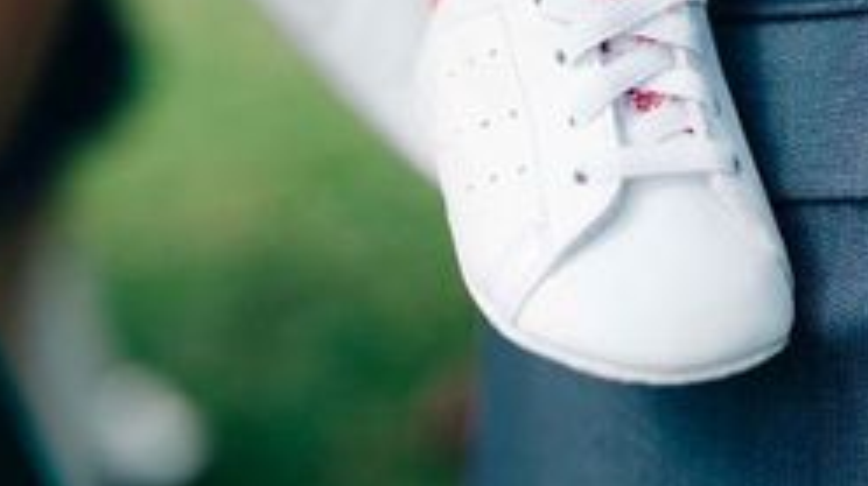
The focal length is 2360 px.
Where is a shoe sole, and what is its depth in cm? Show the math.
Position in the image: (614, 368)
Edges: (481, 316), (778, 354)
Size in the image = √((778 − 481)² + (354 − 316)²) = 299 px
True size ≈ 5.8 cm
Distance = focal length × true size / size in the image = 2360 × 5.8 / 299 = 45.8 cm
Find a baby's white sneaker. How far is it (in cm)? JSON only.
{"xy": [600, 159], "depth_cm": 46.7}
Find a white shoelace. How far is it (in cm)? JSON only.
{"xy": [645, 68], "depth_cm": 48.1}
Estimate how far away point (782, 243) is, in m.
0.471
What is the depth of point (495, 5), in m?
0.487
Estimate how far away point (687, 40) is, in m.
0.482
